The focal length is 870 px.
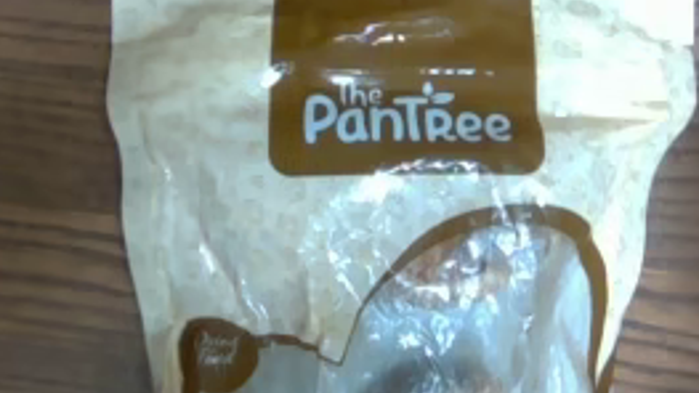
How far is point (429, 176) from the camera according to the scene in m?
0.219

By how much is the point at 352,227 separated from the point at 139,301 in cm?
6.5

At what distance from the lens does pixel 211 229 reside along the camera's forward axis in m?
0.224

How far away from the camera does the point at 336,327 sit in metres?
0.225

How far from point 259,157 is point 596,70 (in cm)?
9.2

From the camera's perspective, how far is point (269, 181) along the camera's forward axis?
219 mm

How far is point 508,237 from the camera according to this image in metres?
0.224

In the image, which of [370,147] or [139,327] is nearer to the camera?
[370,147]

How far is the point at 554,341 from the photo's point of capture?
233 mm

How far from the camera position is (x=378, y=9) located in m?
0.228

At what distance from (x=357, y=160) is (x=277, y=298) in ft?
0.137

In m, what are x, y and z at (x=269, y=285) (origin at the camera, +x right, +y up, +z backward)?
(-0.021, -0.023, -0.224)

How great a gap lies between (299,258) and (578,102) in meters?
0.083

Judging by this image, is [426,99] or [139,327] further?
[139,327]

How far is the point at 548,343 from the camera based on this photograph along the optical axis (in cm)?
23.3

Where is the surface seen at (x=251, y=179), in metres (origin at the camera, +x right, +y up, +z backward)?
(-0.025, 0.004, -0.220)

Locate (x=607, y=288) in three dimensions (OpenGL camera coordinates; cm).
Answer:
(7.1, -2.5, -23.9)

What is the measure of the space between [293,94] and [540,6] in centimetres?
7.1

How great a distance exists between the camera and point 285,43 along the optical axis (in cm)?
22.3

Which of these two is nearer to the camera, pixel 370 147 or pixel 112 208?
pixel 370 147
